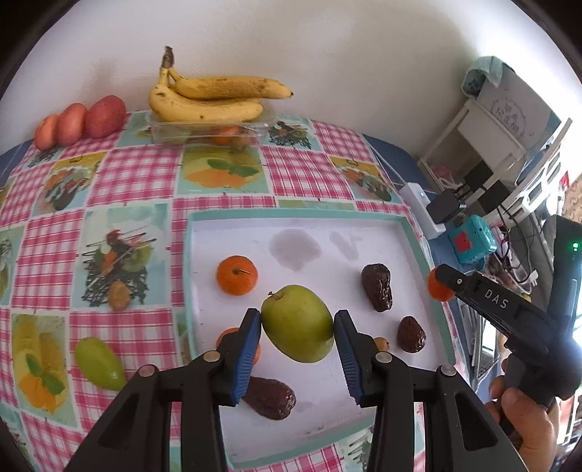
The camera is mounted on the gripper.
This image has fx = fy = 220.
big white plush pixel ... No big white plush visible.
tangerine in frame ... YES.
measured depth of the white tray located at (298, 215) ... 9.8 inches.
